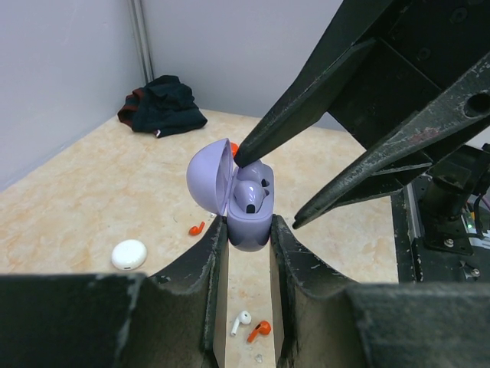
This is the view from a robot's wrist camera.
Weighing the white earbud @ column 243, row 318 against the purple earbud @ column 249, row 193 for camera distance, the nearer is the purple earbud.
In camera coordinates, the lavender charging case has a depth of 12.1 centimeters.
From the image, the width of the purple earbud @ column 249, row 193 is estimated at 1.3 centimeters.
